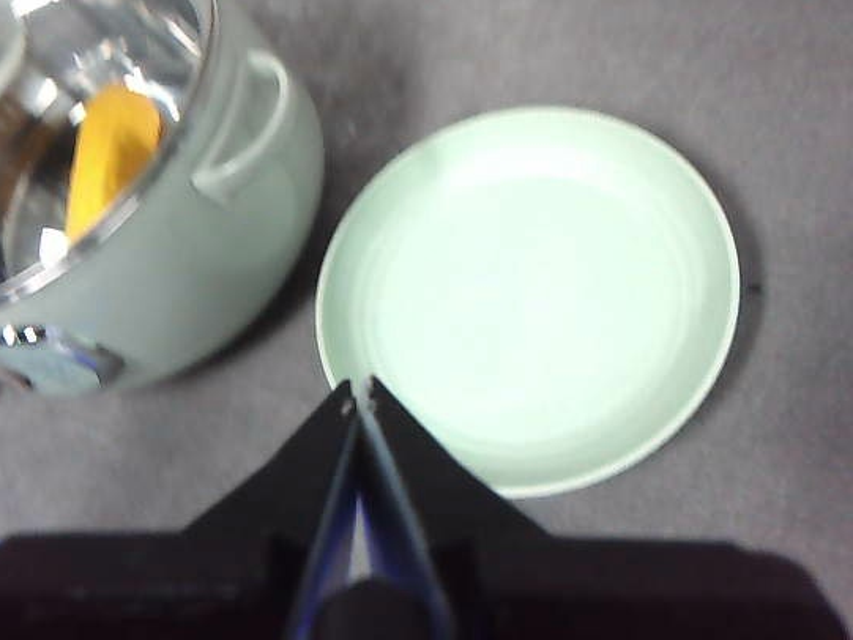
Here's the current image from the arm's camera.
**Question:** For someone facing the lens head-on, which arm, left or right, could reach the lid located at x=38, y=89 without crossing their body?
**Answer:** right

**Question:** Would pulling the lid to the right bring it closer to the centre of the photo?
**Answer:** yes

